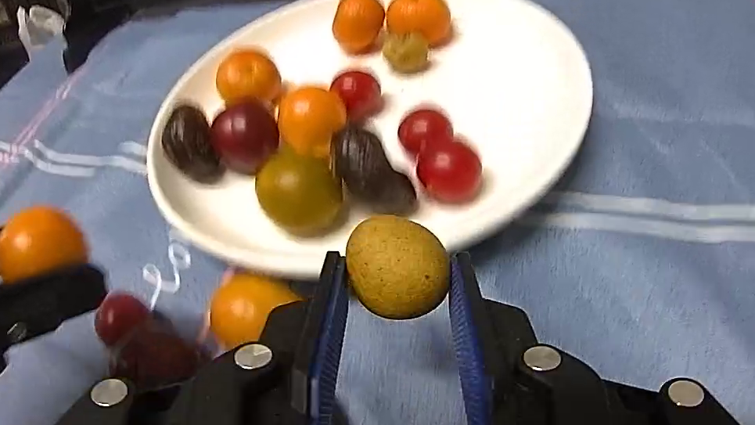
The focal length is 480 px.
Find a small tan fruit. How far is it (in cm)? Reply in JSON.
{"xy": [397, 268], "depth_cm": 11.0}
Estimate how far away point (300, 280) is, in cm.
21.3
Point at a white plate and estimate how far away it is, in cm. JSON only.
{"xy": [544, 58], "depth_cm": 28.0}
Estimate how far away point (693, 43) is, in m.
0.295
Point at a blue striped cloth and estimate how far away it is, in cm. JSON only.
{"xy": [709, 121], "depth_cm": 24.0}
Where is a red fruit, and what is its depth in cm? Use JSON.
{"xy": [120, 316], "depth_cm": 18.3}
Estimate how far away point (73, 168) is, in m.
0.315
